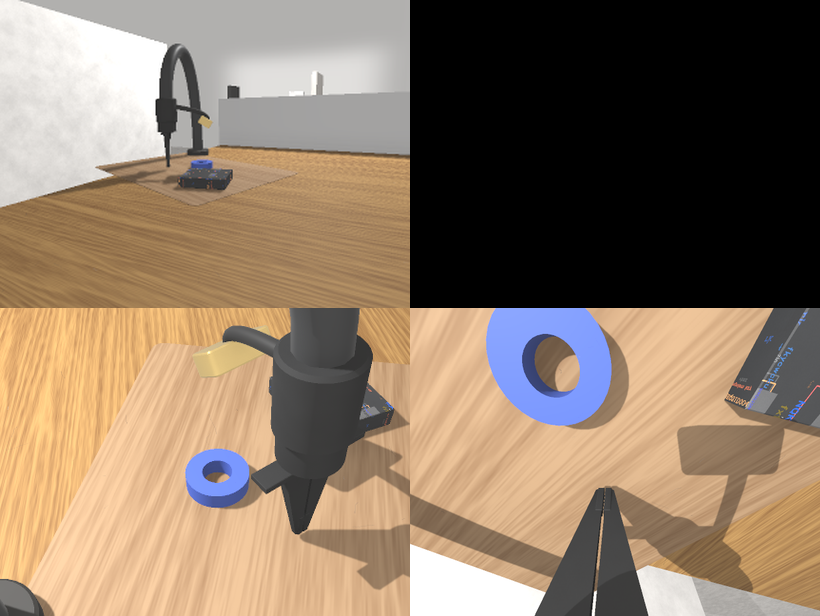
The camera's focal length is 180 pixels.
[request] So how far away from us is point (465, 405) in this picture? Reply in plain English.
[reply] 0.129m, roughly.
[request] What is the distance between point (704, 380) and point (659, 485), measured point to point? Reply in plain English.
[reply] ~0.096m
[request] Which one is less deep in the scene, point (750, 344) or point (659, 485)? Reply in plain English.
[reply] Going with point (750, 344).
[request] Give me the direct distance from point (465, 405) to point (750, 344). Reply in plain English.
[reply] approx 0.199m
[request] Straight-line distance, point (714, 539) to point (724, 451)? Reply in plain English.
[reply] Close to 0.133m.
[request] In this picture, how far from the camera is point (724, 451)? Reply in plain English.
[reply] Looks like 0.155m.
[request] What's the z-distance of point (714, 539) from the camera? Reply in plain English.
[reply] Roughly 0.225m from the viewpoint.
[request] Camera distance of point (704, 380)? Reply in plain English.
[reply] The camera is 0.123m from point (704, 380).
